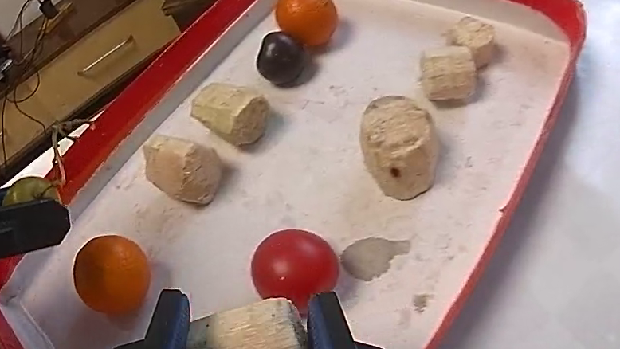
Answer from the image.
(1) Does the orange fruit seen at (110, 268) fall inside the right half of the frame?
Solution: No.
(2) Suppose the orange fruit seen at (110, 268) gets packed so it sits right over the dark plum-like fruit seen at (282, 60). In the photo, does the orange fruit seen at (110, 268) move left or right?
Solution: Right.
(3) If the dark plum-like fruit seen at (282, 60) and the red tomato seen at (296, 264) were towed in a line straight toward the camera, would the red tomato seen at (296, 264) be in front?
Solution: Yes.
